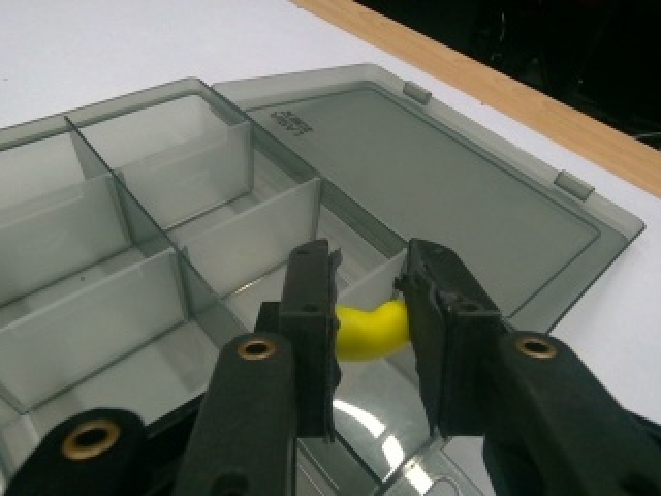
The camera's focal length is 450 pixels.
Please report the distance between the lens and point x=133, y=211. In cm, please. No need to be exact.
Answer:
~18 cm
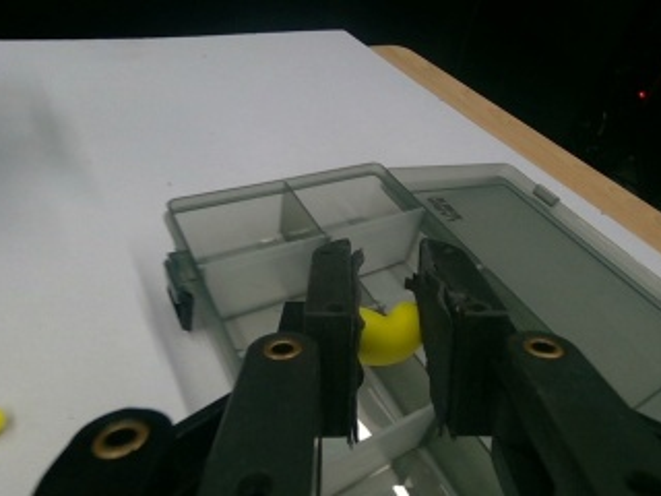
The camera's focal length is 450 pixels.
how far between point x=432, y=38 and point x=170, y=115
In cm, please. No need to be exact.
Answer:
~118 cm
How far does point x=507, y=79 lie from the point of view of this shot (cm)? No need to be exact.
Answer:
~145 cm
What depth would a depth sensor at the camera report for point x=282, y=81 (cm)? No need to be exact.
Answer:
~44 cm
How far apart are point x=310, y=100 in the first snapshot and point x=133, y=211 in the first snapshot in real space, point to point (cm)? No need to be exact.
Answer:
~14 cm
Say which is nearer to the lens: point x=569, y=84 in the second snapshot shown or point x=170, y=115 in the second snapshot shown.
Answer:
point x=170, y=115 in the second snapshot shown
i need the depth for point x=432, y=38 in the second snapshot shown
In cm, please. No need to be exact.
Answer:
~133 cm
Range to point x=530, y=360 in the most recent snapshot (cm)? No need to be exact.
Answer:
~6 cm
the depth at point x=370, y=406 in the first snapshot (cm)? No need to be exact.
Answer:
~16 cm
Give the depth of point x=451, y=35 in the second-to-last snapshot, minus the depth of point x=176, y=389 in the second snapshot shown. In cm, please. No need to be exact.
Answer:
120 cm
